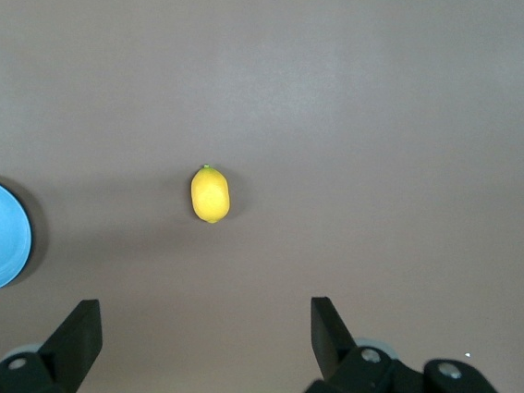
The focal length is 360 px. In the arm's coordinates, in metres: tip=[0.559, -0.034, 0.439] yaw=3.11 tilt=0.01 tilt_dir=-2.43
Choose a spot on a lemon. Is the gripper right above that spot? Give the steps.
Lemon: at (211, 199)
Where the gripper would land: (218, 184)
Error right in the picture ≈ -0.012 m
Error up in the picture ≈ -0.020 m
Picture right, in the arm's axes = (cos(yaw), sin(yaw)) = (cos(3.11), sin(3.11)) = (-1.000, 0.032)
Picture up, in the arm's axes = (-sin(yaw), cos(yaw)) = (-0.032, -1.000)
Move = error right × picture right + error up × picture up = -0.012 × (-1.000, 0.032) + (-0.020) × (-0.032, -1.000) = (0.013, 0.020) m
New position = tip + move = (0.559, -0.034) + (0.013, 0.020) = (0.572, -0.014) m
Length of the move = √(0.013² + 0.020²) = 0.024 m
Lined up (within 0.02 m)? 0.024 ≥ 0.02, so no
